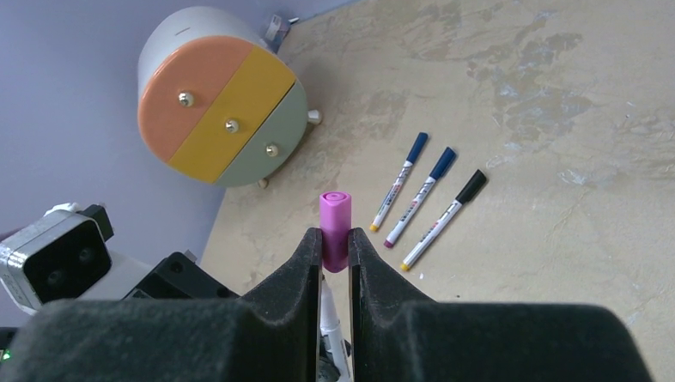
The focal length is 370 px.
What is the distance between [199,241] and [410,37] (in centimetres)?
56.2

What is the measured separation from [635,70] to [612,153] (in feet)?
0.284

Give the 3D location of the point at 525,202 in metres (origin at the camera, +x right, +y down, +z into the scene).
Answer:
(0.189, 0.011, 0.371)

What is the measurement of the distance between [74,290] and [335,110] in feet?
1.592

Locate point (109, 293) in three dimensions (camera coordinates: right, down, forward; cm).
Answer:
(-13.2, 5.9, 21.3)

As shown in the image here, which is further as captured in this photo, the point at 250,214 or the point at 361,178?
the point at 250,214

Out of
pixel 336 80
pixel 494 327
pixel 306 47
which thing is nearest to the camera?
pixel 494 327

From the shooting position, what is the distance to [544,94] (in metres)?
0.398

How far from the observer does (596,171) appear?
33.9 cm

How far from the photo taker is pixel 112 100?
647mm

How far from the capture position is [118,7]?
2.118 ft

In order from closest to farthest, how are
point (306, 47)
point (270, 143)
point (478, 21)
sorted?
point (478, 21) → point (270, 143) → point (306, 47)

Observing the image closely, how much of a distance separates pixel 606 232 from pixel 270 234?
0.460m

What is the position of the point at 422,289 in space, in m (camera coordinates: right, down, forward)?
(0.094, 0.109, 0.409)

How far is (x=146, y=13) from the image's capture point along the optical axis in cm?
67.9

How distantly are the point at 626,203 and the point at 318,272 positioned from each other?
332 millimetres

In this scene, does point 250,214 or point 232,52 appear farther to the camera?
point 250,214

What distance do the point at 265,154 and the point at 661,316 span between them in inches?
20.21

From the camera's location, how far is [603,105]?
355 mm

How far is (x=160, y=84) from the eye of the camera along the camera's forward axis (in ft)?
1.583

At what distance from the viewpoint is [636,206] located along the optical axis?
1.014 feet

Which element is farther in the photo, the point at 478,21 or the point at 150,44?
the point at 150,44

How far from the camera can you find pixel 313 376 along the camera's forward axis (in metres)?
0.096
